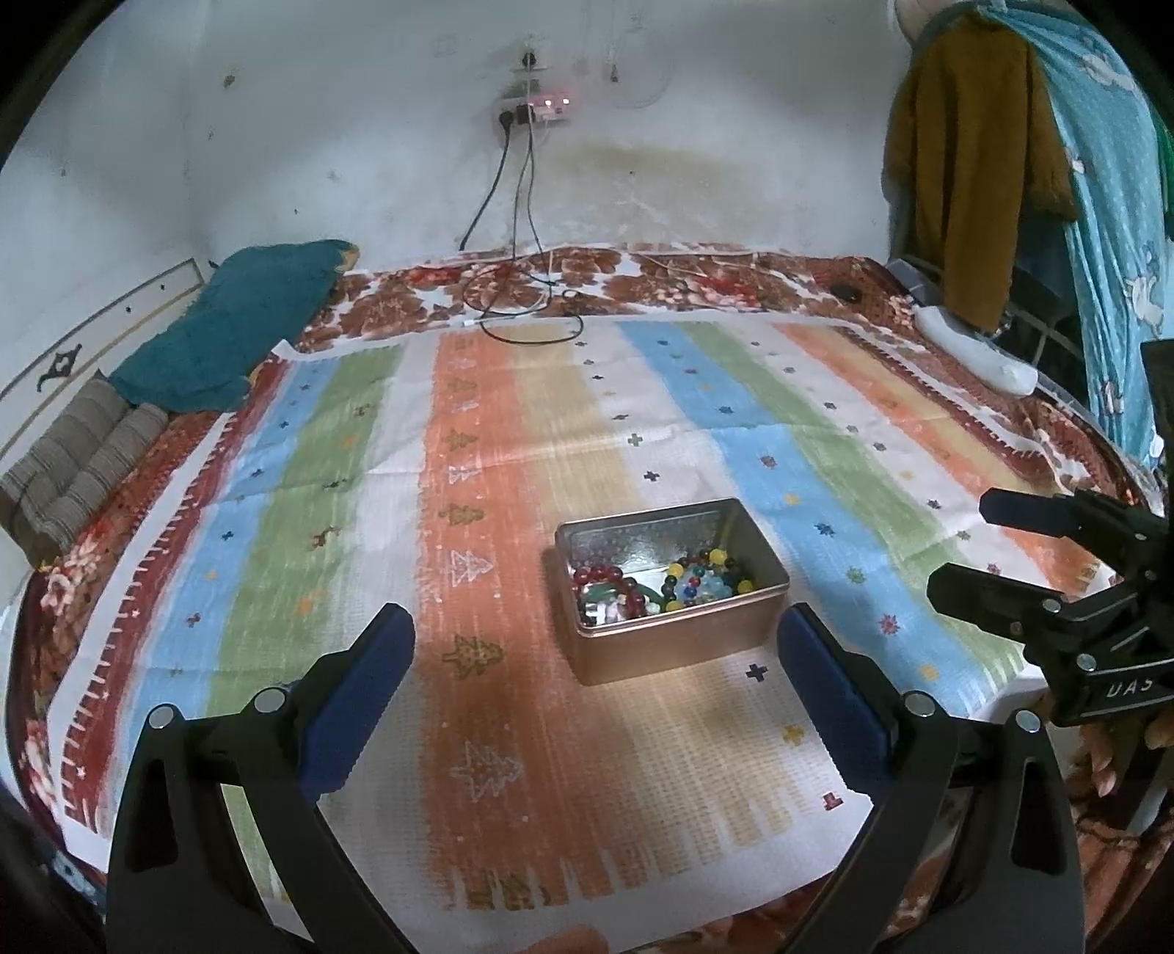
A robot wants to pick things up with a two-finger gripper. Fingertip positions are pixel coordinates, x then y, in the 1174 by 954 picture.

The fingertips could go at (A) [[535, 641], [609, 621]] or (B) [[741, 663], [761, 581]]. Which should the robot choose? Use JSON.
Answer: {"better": "A", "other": "finger_hits_object"}

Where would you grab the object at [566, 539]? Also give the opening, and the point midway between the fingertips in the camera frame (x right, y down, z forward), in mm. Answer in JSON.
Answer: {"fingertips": [[704, 599], [801, 639]], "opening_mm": 73, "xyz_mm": [105, 90, 279]}

